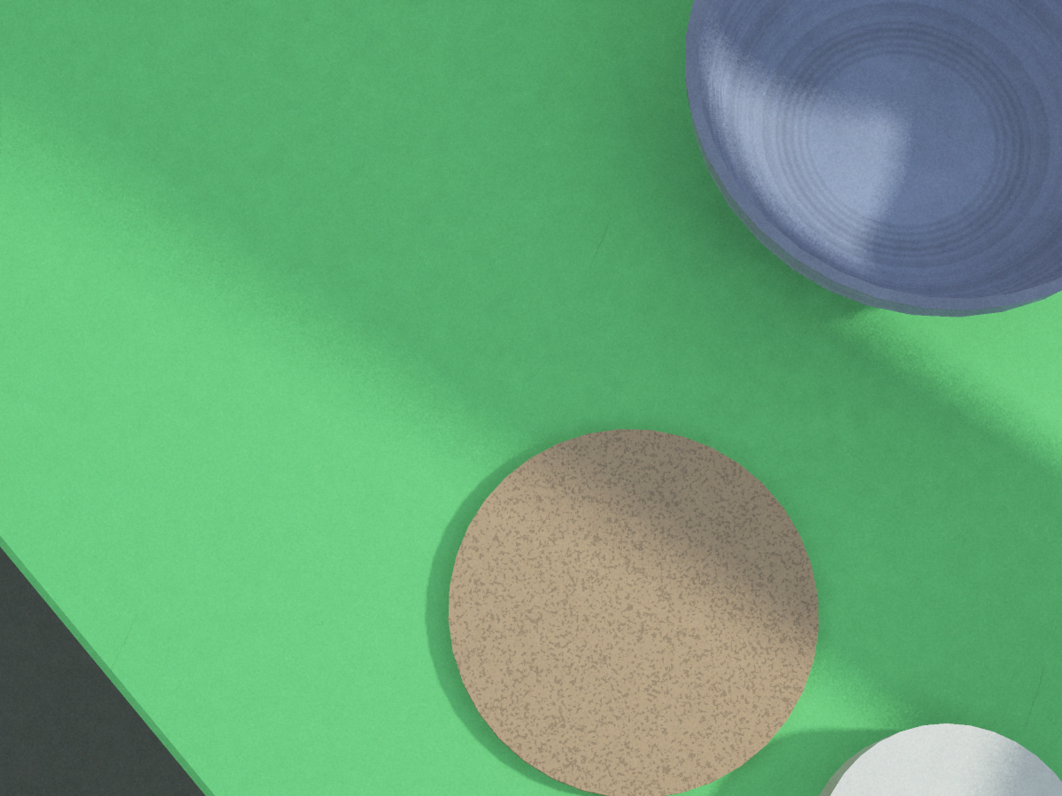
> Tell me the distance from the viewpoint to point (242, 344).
48.2 cm
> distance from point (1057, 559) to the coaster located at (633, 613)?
11.7 cm
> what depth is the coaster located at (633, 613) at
45.9 cm
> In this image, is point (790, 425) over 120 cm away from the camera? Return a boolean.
false
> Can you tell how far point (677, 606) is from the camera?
46.0 cm
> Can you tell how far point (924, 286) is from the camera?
47.4 cm
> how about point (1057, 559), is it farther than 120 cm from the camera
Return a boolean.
false
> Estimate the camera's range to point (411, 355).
48.2 cm
